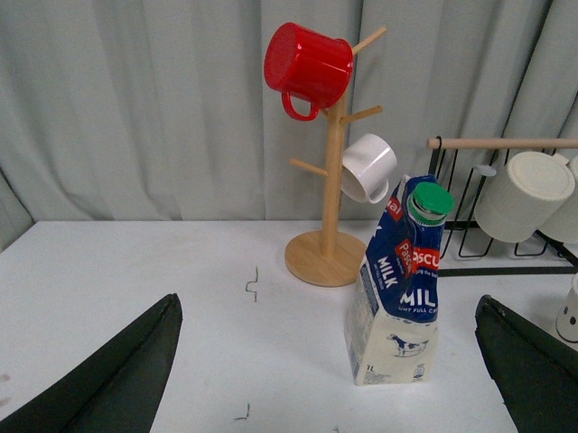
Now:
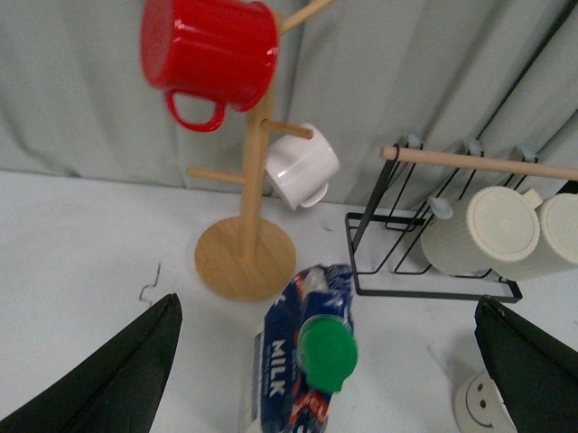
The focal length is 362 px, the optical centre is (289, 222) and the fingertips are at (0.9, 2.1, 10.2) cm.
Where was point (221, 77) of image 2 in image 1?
[320, 78]
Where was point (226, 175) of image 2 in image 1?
[315, 167]
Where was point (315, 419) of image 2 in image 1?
[430, 272]
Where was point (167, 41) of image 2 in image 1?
[290, 58]
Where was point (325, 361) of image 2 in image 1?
[433, 200]
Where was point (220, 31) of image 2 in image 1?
[320, 51]
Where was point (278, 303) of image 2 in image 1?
[377, 233]
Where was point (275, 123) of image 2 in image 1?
[350, 118]
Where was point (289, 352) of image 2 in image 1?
[394, 261]
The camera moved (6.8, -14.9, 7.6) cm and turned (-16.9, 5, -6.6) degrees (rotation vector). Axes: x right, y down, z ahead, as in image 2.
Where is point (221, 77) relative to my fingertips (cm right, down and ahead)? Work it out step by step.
Same point in image 1: (320, 78)
Lens distortion: small
Without the rotation = (320, 78) rotated by (16.9, -5, 6.6) degrees = (317, -61)
Shift in y = -61 - 77 = -138 px
Pixels from centre = -61 - 222 = -283 px
Depth = (focal length × move down - pixels from centre × move ahead) / shift = (362 × (-14.9) - (-283) × 7.6) / (-138) = (-5393.8 - (-2150.8)) / (-138) = -3243 / (-138) = 23.5 cm
Right of the camera = (x - centre x) × depth / focal length = (221 - 289) × 23.5 / 362 = -4.4 cm
Down from the camera = (y - centre y) × depth / focal length = (77 - 222) × 23.5 / 362 = -9.4 cm
From the fingertips = (right, down, depth) - fingertips = (-4.4, -9.4, 23.5) - (0.9, 2.1, 10.2) = (-5.3, -11.5, 13.3) cm
Between the fingers? no
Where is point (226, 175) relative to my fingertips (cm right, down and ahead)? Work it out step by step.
Same point in image 1: (315, 167)
Lens distortion: small
Without the rotation = (315, 167) rotated by (16.9, -5, 6.6) degrees = (297, 52)
Shift in y = 52 - 175 = -123 px
Pixels from centre = 52 - 222 = -170 px
Depth = (focal length × move down - pixels from centre × move ahead) / shift = (362 × (-14.9) - (-170) × 7.6) / (-123) = (-5393.8 - (-1292)) / (-123) = -4101.8 / (-123) = 33.3 cm
Right of the camera = (x - centre x) × depth / focal length = (226 - 289) × 33.3 / 362 = -5.8 cm
Down from the camera = (y - centre y) × depth / focal length = (175 - 222) × 33.3 / 362 = -4.3 cm
From the fingertips = (right, down, depth) - fingertips = (-5.8, -4.3, 33.3) - (0.9, 2.1, 10.2) = (-6.7, -6.4, 23.1) cm
Between the fingers? no
